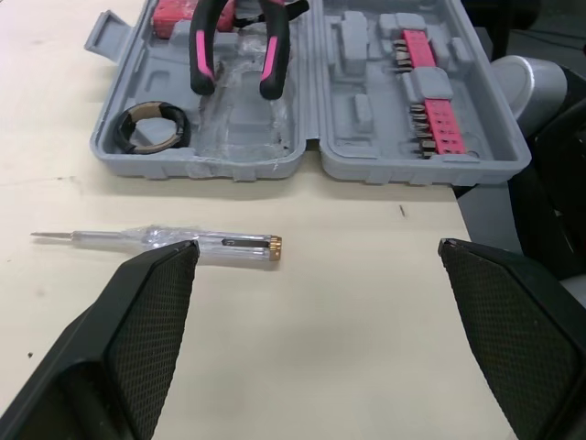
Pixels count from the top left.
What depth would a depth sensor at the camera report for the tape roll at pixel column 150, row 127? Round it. 8 inches
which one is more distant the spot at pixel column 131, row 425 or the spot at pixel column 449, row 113 The spot at pixel column 449, row 113
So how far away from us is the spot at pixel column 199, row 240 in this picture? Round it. 7 inches
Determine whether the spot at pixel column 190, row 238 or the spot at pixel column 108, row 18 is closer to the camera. The spot at pixel column 190, row 238
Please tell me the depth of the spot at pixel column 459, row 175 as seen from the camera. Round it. 8 inches
